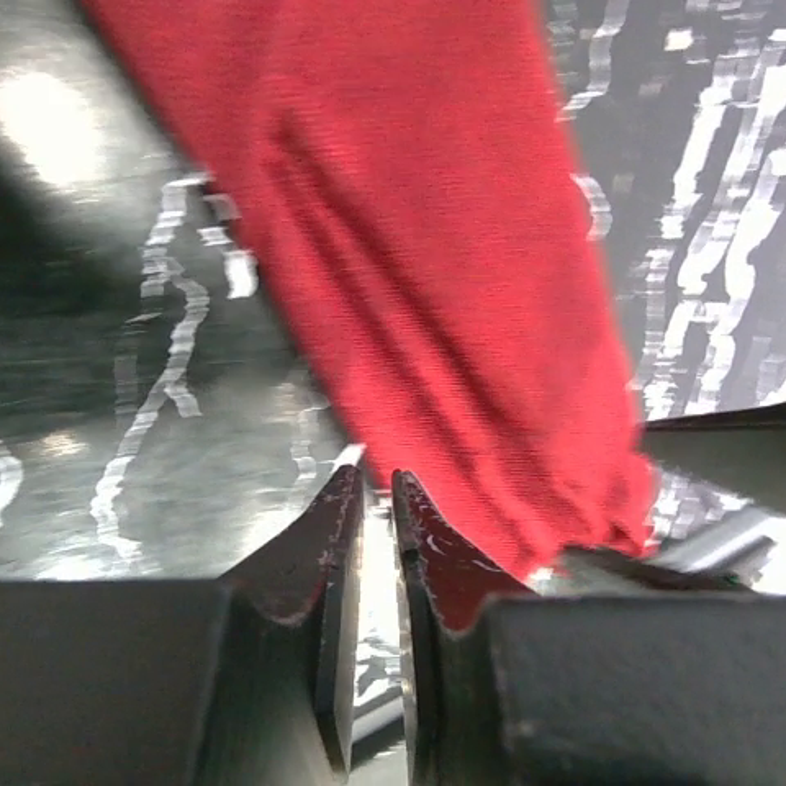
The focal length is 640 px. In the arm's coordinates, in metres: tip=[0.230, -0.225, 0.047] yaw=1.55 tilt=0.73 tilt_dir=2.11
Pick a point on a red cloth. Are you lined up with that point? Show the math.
Red cloth: pixel (380, 135)
Going straight down, the gripper lands at: (292, 410)
Gap right in the image ~ 0.026 m
Gap up in the image ~ 0.072 m
Image right, in the arm's axes = (cos(yaw), sin(yaw)) = (cos(1.55), sin(1.55)) = (0.021, 1.000)
Image up, in the arm's axes = (-sin(yaw), cos(yaw)) = (-1.000, 0.021)
Move = gap right * image right + gap up * image up = 0.026 * (0.021, 1.000) + 0.072 * (-1.000, 0.021) = (-0.071, 0.028) m
New position = tip + move = (0.230, -0.225) + (-0.071, 0.028) = (0.159, -0.197) m
Distance to move = sqrt((-0.071)**2 + 0.028**2) = 0.076 m
Lined up (within 0.02 m)? 0.076 >= 0.02, so no
